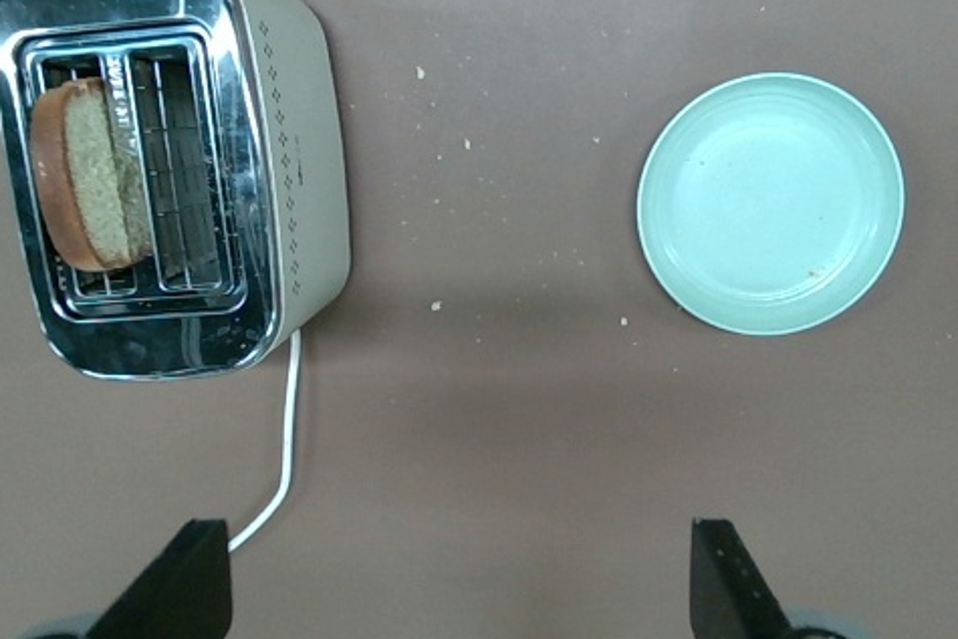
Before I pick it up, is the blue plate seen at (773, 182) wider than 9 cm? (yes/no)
yes
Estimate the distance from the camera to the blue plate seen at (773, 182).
Approximately 59.8 cm.
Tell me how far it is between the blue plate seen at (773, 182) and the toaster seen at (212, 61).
I get 40.6 cm.
